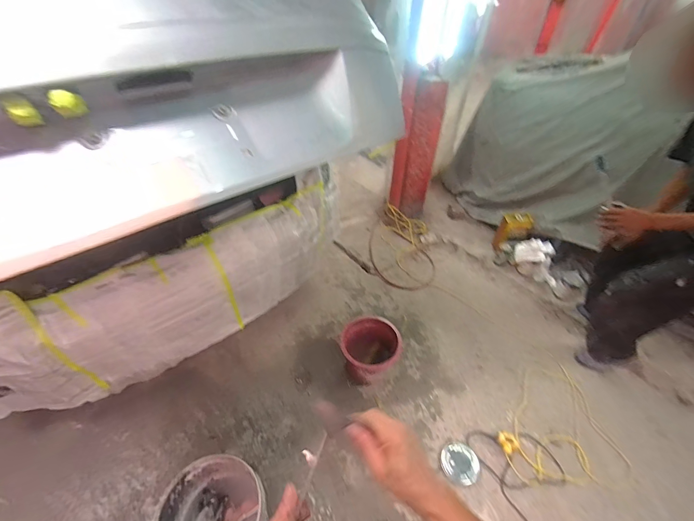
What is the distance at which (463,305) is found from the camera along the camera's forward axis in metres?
1.884

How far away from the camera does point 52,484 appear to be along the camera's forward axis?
1.165 metres

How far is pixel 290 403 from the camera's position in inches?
58.12

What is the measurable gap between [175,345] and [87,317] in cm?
34.3

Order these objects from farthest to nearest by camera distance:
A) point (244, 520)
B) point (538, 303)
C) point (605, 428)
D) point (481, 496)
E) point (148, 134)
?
point (538, 303) → point (605, 428) → point (481, 496) → point (244, 520) → point (148, 134)

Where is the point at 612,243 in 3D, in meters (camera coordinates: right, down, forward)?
(1.262, -0.083, 1.523)

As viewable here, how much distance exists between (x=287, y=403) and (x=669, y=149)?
5.912 ft

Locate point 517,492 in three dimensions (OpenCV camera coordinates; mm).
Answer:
(658, 894, 1233)

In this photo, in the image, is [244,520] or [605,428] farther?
[605,428]

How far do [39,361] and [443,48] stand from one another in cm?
203.0

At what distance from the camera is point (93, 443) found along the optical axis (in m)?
1.264

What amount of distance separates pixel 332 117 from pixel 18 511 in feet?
5.465

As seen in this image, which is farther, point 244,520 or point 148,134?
point 244,520

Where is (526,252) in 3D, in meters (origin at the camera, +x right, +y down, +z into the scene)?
(1.086, -0.049, 1.934)

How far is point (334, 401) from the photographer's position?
1445mm

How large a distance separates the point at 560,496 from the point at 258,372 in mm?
1337

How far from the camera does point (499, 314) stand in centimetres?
183.6

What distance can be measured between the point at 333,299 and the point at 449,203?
1.171 metres

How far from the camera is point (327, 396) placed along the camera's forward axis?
1.454m

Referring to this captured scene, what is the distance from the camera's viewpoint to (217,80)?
0.611 m

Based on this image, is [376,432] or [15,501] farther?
[15,501]

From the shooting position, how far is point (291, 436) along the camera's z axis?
135.9 cm

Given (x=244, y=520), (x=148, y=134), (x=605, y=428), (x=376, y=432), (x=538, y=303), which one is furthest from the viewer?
(x=538, y=303)
